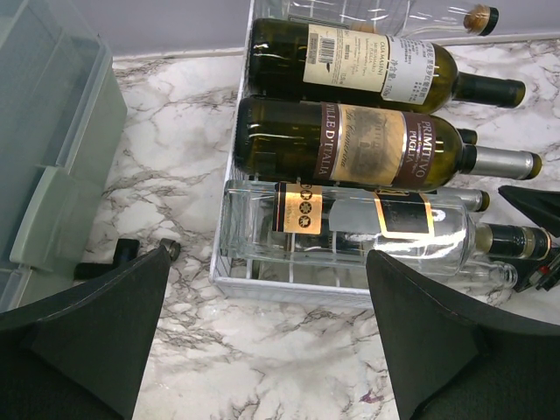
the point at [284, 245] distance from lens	26.5 cm.
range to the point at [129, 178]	44.9 cm.
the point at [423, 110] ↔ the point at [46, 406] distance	36.8 cm.
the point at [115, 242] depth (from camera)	42.0 cm.
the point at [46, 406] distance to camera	7.5 cm.
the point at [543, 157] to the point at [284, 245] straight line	47.2 cm.
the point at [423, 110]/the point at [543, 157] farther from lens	The point at [543, 157].
